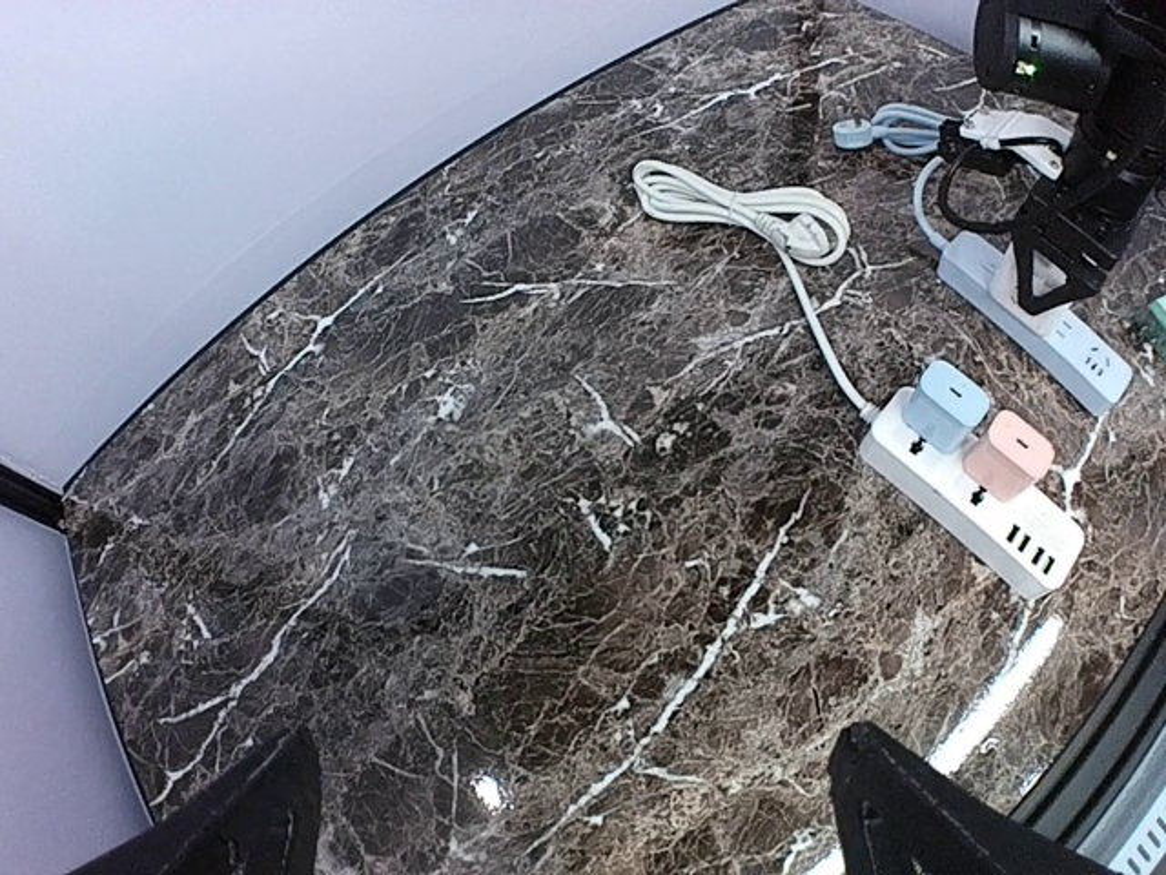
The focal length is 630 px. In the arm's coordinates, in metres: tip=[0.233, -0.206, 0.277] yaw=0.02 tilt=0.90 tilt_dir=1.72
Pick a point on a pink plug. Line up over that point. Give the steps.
Pink plug: pixel (1002, 452)
Where the gripper would land: (660, 742)
Error right in the image ≈ 0.204 m
Error up in the image ≈ 0.125 m
Image right, in the arm's axes = (cos(yaw), sin(yaw)) = (cos(0.02), sin(0.02)) = (1.000, 0.020)
Image up, in the arm's axes = (-sin(yaw), cos(yaw)) = (-0.020, 1.000)
Move = error right × image right + error up × image up = 0.204 × (1.000, 0.020) + 0.125 × (-0.020, 1.000) = (0.201, 0.129) m
New position = tip + move = (0.233, -0.206) + (0.201, 0.129) = (0.434, -0.077) m
Distance to move = √(0.201² + 0.129²) = 0.239 m
Lined up to begin with (within 0.02 m)? 0.239 ≥ 0.02, so no
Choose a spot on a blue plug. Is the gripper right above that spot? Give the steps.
Blue plug: pixel (948, 405)
Where the gripper would land: (660, 742)
Error right in the image ≈ 0.177 m
Error up in the image ≈ 0.157 m
Image right, in the arm's axes = (cos(yaw), sin(yaw)) = (cos(0.02), sin(0.02)) = (1.000, 0.020)
Image up, in the arm's axes = (-sin(yaw), cos(yaw)) = (-0.020, 1.000)
Move = error right × image right + error up × image up = 0.177 × (1.000, 0.020) + 0.157 × (-0.020, 1.000) = (0.174, 0.161) m
New position = tip + move = (0.233, -0.206) + (0.174, 0.161) = (0.407, -0.045) m
Distance to move = √(0.174² + 0.161²) = 0.237 m
Lined up (within 0.02 m)? 0.237 ≥ 0.02, so no
